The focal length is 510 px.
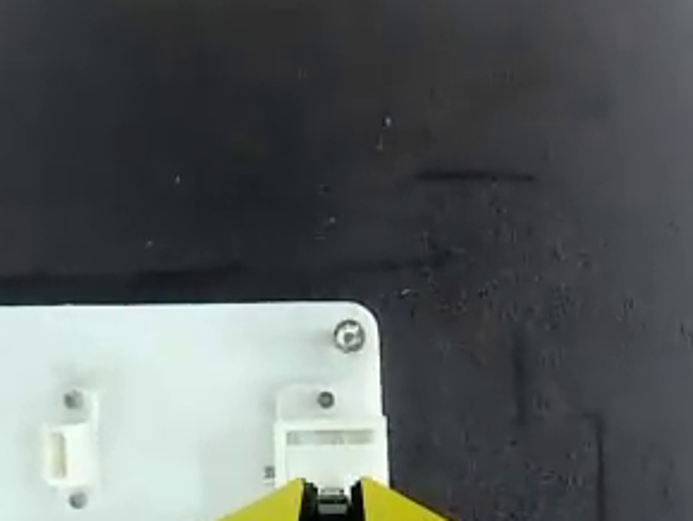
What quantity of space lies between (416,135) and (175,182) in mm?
86

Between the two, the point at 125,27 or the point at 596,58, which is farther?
the point at 596,58

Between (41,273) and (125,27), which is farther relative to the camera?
(125,27)

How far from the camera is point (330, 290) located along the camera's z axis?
16.1cm

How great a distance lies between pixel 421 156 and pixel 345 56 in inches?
1.99

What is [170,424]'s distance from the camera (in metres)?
0.14

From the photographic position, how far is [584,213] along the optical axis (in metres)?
0.18

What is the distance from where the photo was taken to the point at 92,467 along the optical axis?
129mm

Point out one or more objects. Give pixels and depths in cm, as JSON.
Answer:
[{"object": "top socket block", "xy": [333, 448], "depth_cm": 12.2}]

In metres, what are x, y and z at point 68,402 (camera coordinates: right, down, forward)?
(-0.086, 0.042, 0.134)

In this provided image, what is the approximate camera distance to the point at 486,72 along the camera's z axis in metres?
0.19

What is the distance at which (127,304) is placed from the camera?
0.15 meters

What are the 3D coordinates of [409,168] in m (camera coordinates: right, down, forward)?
(0.022, -0.032, 0.175)

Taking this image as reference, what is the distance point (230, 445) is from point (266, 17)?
0.16 meters

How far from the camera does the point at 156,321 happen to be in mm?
145

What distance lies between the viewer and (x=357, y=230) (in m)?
0.17

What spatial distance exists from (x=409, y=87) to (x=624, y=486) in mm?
171

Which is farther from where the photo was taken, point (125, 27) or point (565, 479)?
point (125, 27)
